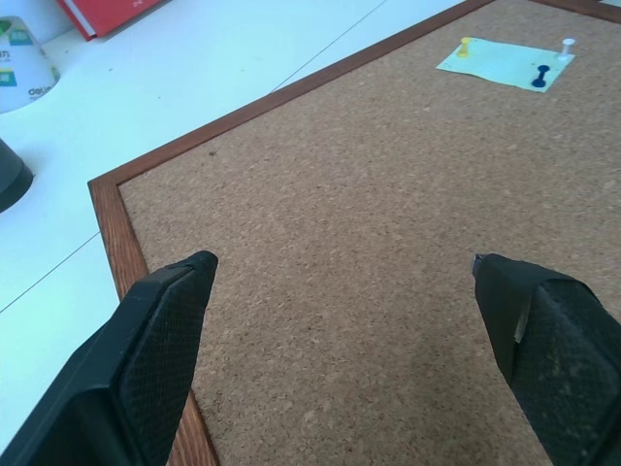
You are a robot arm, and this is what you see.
What's nearer the camera in this picture, point (416, 80) or point (428, 314)?
Point (428, 314) is closer.

Point (502, 114) is how far from the camera?
Point (502, 114) sits about 9.1 inches away.

how far away is point (158, 425) from the camera in this shot
About 2.7 inches from the camera.

Tell me the distance from the viewpoint to point (216, 417).
5.9 inches or so.

is the camera less than 10 inches away from point (290, 430)
yes

What's the camera depth reading for point (288, 199)?
8.5 inches, roughly.

Give me the direct distance from point (158, 425) to point (428, 314).
About 4.7 inches apart.

